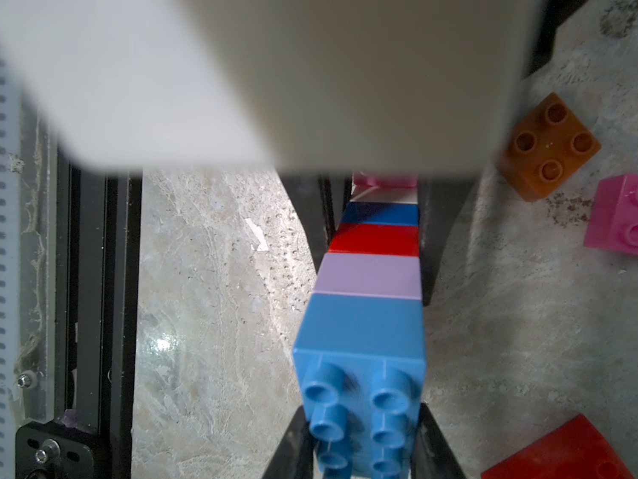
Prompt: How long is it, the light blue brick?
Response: 5.2 cm.

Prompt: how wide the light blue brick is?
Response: 3.0 cm.

